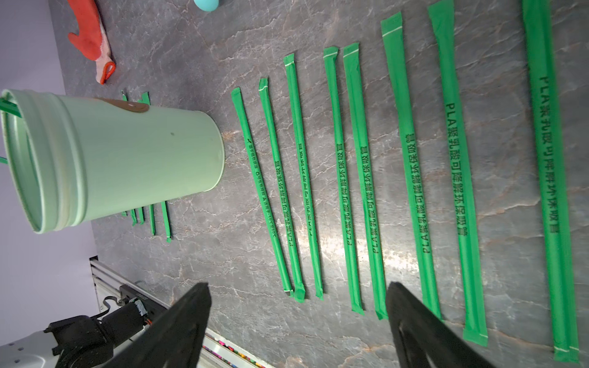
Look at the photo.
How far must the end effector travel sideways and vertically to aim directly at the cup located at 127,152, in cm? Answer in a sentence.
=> Translate 14.9 centimeters to the left and 2.7 centimeters up.
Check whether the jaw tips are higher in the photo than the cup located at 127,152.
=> No.
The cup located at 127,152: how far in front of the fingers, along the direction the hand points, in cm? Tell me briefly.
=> 10.7 centimeters more.
